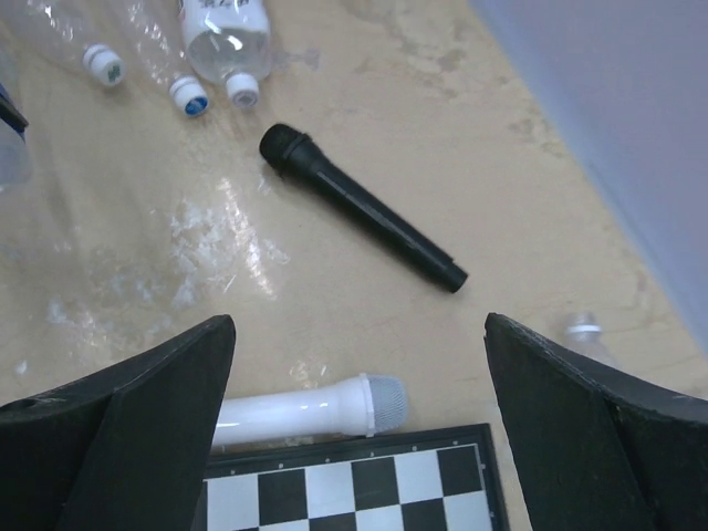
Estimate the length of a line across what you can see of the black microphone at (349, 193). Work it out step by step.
Physical size ≈ 23.1 cm
Opposite edges: (265, 134), (466, 276)
Size in the image = √((466 − 265)² + (276 − 134)²) = 246 px
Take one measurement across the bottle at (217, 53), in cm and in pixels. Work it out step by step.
Physical size ≈ 8.1 cm
Opposite edges: (187, 56), (270, 50)
Size in the image = √((270 − 187)² + (56 − 50)²) = 83 px
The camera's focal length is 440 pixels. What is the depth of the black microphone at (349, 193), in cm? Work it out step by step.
Distance = focal length × physical size ÷ size in the image = 440 × 23.1 ÷ 246 = 41.3 cm
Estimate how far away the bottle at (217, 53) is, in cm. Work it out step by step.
Distance = focal length × physical size ÷ size in the image = 440 × 8.1 ÷ 83 = 42.9 cm
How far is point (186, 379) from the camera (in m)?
0.108
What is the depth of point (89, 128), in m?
0.414
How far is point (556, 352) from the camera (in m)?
0.106
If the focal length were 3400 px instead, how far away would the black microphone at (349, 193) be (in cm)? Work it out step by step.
Distance = focal length × physical size ÷ size in the image = 3400 × 23.1 ÷ 246 = 319.3 cm
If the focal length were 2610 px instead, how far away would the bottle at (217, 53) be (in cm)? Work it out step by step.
Distance = focal length × physical size ÷ size in the image = 2610 × 8.1 ÷ 83 = 254.7 cm
